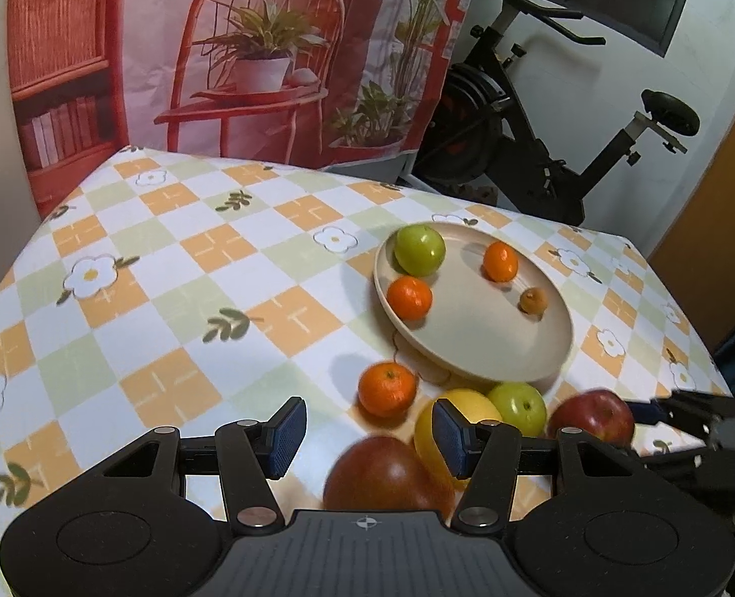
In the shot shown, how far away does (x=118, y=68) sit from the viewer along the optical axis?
1.528ft

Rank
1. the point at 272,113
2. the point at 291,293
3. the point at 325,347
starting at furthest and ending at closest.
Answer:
the point at 272,113
the point at 291,293
the point at 325,347

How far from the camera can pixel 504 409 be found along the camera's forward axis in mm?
227

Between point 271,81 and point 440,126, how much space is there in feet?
2.571

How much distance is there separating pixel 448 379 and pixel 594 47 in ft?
4.894

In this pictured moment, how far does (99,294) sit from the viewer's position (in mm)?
257

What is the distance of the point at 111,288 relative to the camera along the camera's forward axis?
265 mm

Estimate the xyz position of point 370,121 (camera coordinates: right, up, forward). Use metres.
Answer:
(0.008, 0.544, 1.072)

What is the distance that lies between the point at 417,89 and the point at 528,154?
17.41 inches

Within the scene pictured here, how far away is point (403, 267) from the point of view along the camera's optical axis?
0.342 metres

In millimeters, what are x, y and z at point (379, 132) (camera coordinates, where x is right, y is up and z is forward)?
(37, 536, 1134)

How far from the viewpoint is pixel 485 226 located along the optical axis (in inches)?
18.30

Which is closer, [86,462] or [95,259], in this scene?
[86,462]

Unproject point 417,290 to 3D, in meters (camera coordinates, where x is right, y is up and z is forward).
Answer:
(0.040, 0.006, 0.296)

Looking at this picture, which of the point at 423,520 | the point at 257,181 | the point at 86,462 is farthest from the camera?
the point at 257,181

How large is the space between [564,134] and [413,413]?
1465mm

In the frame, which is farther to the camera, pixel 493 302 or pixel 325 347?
pixel 493 302

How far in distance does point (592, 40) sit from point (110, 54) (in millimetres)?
1453

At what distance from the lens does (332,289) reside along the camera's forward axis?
0.322m

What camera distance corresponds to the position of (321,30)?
72.8 centimetres

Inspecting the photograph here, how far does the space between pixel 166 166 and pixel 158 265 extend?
200 millimetres

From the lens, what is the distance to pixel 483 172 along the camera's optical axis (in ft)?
4.411

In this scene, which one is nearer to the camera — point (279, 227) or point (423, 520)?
point (423, 520)
